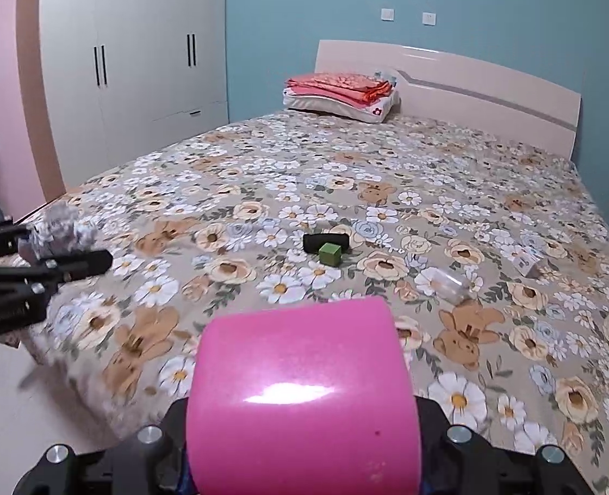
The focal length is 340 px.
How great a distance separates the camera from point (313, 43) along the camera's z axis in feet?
6.898

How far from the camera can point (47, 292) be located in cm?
13.9

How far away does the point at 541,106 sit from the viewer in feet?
4.921

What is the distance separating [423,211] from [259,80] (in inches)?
86.93

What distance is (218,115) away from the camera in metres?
2.657

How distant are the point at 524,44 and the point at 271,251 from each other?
2045 mm

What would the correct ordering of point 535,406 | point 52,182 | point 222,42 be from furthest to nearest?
point 222,42, point 52,182, point 535,406

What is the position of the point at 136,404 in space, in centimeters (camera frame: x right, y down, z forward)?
(-21.9, 19.6, 35.5)

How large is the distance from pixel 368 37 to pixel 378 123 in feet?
2.551

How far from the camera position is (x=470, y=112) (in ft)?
5.729

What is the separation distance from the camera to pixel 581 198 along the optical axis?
41.00 inches

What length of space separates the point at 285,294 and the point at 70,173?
190.2cm

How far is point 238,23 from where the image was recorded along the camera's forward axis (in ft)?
7.415

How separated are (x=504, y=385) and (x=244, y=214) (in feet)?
1.987

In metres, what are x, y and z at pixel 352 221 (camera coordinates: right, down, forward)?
(0.104, -0.057, 0.716)

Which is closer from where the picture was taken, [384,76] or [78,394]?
[78,394]

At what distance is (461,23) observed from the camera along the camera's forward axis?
61.28 inches

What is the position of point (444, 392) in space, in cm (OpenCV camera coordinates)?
(17.0, 17.1, 34.8)

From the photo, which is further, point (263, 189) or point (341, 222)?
point (263, 189)

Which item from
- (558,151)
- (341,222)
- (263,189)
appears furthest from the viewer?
(558,151)

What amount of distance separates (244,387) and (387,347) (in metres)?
0.038

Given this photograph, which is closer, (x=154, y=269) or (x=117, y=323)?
(x=117, y=323)

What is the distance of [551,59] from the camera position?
1.355m
